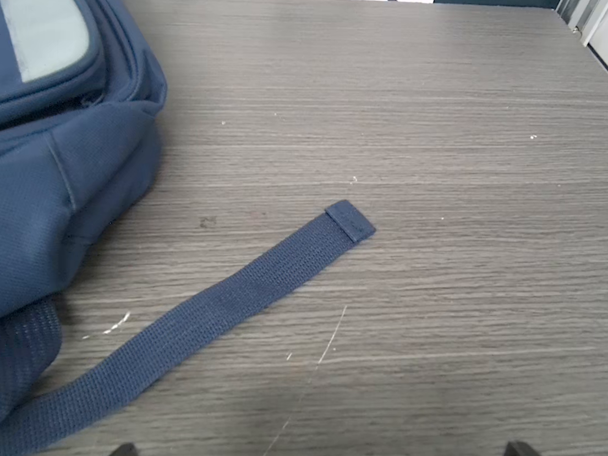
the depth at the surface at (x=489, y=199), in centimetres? 21.4 cm from the camera.
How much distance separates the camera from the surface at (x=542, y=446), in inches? I'd say 5.2 in.
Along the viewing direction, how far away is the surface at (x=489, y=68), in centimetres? It's about 30.9 cm away.
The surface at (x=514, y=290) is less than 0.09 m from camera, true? no
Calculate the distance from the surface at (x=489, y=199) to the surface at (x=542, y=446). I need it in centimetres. Roughly 12.7 cm in a straight line.
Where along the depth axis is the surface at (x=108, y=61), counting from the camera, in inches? Its depth is about 7.7 in.
